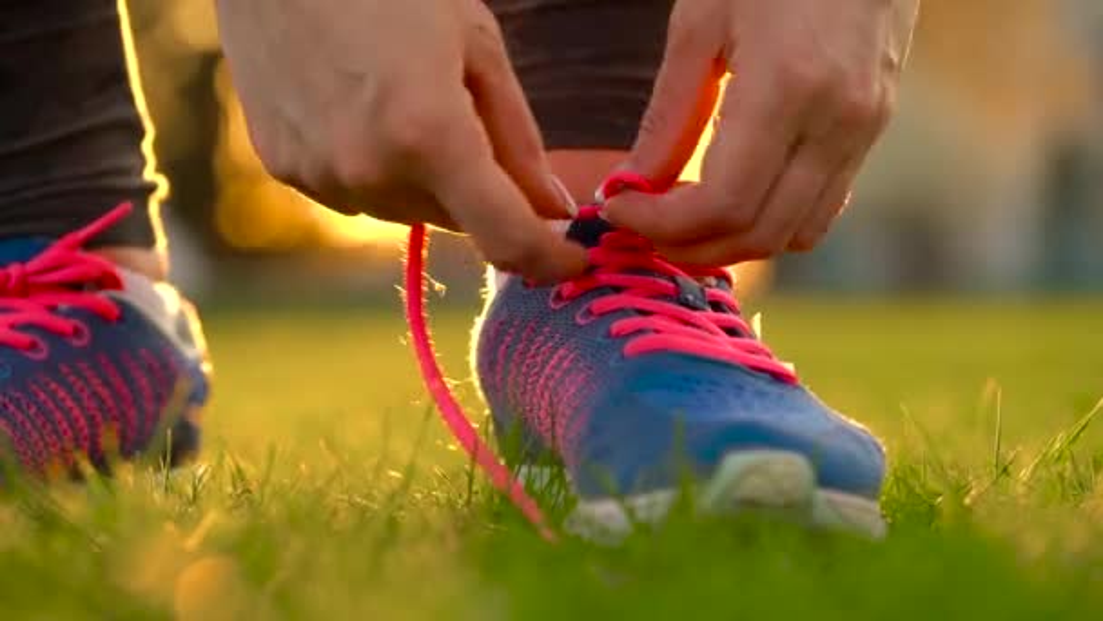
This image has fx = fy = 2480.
[request] Looking at the blue sneaker near 664,396, how wide is it?
[reply] About 0.098 m.
[request] Please report the distance between the lens and the blue sneaker near 664,396.
[reply] 0.817 m, roughly.
